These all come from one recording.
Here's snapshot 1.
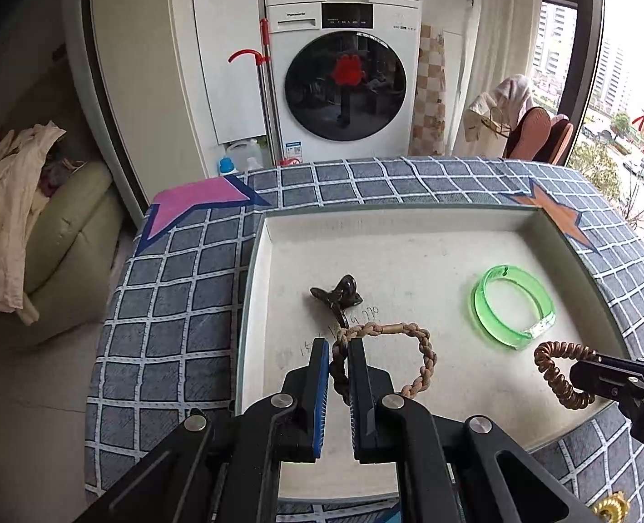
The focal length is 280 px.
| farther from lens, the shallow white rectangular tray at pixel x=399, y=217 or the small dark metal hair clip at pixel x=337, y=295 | the shallow white rectangular tray |
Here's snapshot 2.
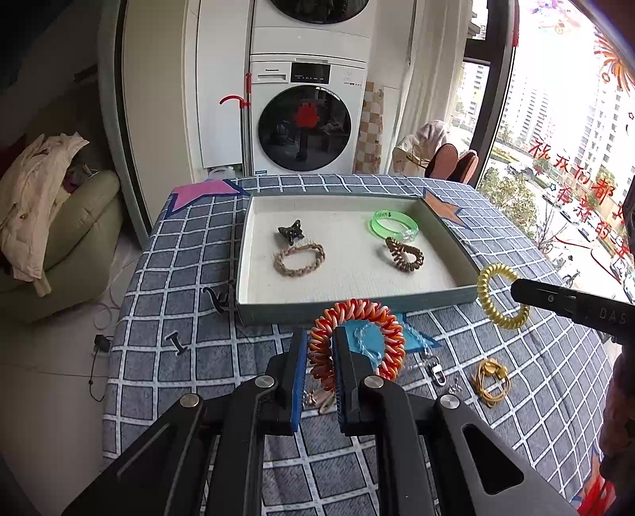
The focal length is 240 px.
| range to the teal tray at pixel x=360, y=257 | 313 millimeters |
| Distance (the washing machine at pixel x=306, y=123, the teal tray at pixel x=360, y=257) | 1084 millimeters |
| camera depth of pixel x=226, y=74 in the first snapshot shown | 867 millimeters |
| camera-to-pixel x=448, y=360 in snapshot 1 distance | 168 millimeters |
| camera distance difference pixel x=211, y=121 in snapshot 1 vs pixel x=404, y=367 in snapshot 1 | 823 millimeters |
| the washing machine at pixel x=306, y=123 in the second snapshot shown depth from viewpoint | 1095 millimeters |
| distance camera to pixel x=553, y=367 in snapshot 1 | 111 millimeters |
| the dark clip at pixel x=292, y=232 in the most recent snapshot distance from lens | 315 millimeters |
